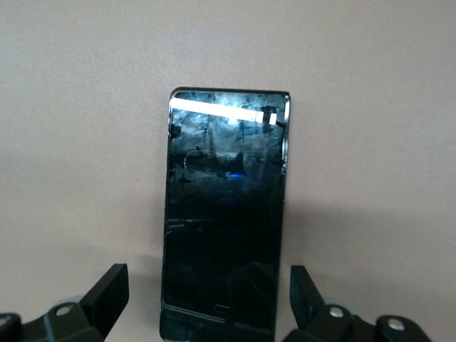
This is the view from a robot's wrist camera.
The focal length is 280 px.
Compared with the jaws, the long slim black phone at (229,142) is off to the right.
